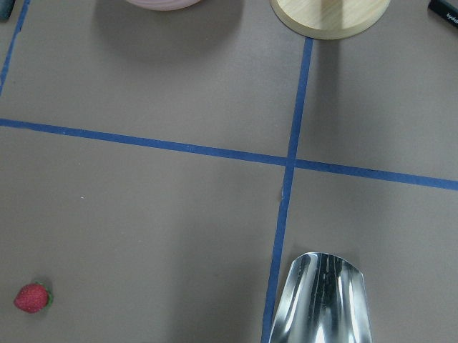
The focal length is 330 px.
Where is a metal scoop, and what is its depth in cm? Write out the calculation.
Position in the image: (323, 309)
Opposite edges: (281, 297), (365, 297)
Size in pixels = 365 - 281 = 84 px
Physical size ≈ 8.4 cm
Depth = focal length × physical size / size in pixels = 330 × 8.4 / 84 = 33.0 cm
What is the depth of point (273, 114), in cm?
39.5
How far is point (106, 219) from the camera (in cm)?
39.6
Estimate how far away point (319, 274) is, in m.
0.34
